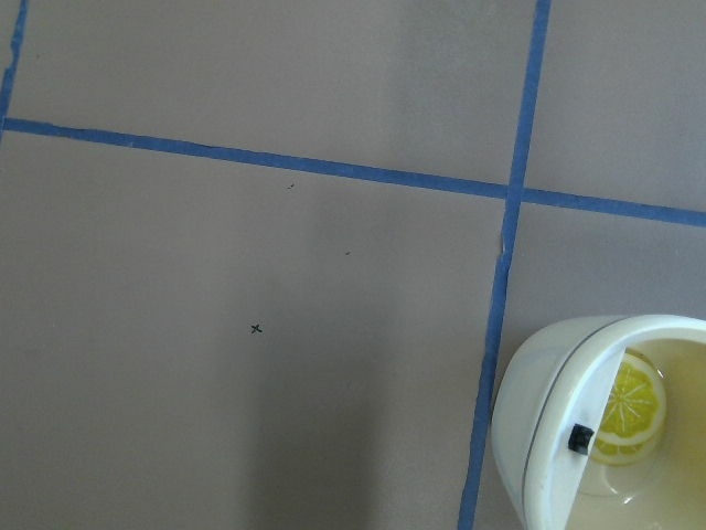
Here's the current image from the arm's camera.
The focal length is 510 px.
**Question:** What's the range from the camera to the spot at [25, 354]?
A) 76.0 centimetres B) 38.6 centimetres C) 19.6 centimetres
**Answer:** B

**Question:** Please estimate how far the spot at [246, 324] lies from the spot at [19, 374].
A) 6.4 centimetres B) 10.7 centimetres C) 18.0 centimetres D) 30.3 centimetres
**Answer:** C

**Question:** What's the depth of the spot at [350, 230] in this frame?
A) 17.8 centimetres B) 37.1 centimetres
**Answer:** B

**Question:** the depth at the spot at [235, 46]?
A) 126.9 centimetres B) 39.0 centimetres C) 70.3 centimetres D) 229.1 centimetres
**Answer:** B

